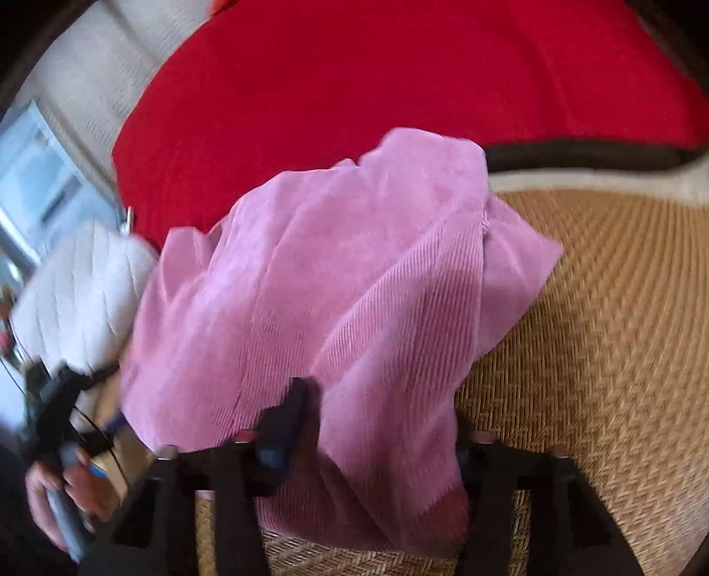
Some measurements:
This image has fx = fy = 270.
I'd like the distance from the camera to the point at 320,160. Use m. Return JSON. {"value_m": 0.314}
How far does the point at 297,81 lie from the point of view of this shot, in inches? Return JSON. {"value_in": 10.5}
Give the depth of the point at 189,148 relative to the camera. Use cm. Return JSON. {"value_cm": 39.5}
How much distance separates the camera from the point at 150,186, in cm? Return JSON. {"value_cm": 49.3}
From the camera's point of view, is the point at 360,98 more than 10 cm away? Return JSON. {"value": true}
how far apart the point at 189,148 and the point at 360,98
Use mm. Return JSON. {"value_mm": 375}
